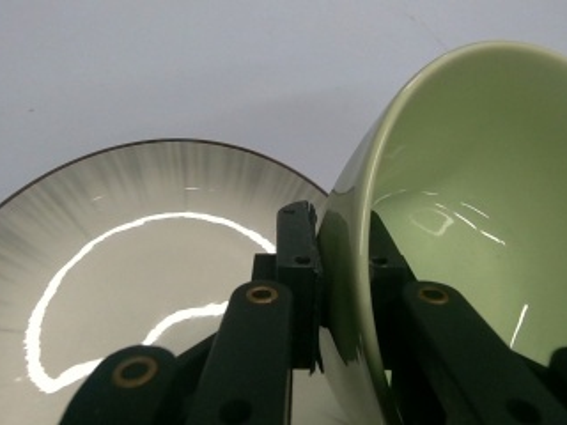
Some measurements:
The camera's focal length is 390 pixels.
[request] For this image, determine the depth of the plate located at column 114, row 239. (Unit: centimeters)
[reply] The depth at the plate located at column 114, row 239 is 17.9 centimeters.
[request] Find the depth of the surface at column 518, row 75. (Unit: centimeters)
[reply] The depth of the surface at column 518, row 75 is 8.9 centimeters.
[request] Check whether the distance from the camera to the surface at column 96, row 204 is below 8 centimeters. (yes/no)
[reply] no
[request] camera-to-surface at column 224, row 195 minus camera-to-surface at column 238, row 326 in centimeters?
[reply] The distance from the camera to the surface at column 224, row 195 minus the distance to the surface at column 238, row 326 comes out to 12.7 centimeters.
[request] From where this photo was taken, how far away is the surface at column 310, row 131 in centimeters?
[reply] The depth of the surface at column 310, row 131 is 23.4 centimeters.
